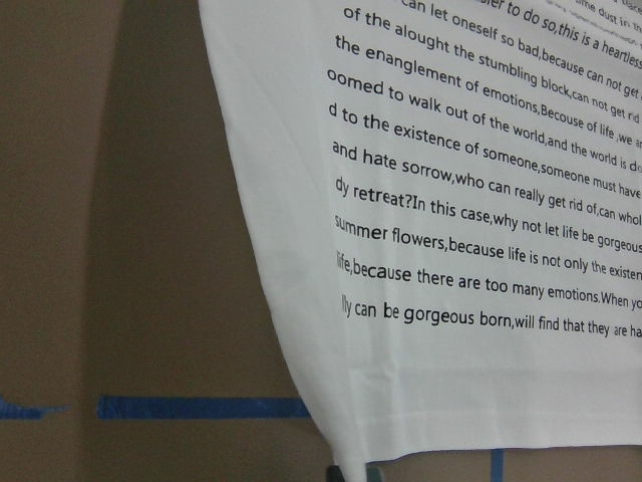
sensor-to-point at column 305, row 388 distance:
17 centimetres
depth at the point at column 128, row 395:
21 centimetres
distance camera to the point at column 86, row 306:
21 centimetres
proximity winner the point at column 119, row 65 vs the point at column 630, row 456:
the point at column 119, row 65
